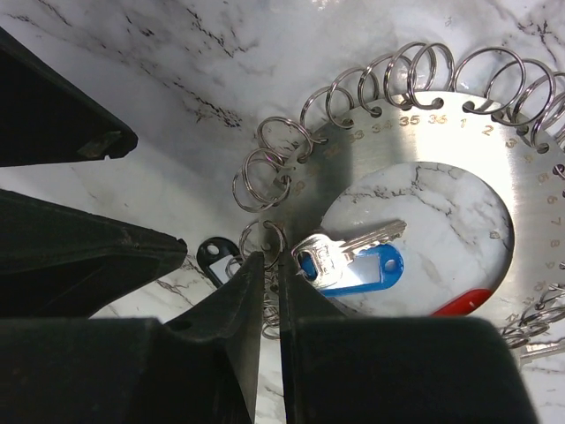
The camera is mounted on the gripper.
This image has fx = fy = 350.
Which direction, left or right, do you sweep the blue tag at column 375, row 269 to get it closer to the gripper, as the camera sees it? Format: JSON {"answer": "left"}
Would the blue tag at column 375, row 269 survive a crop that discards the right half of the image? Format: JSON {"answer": "no"}
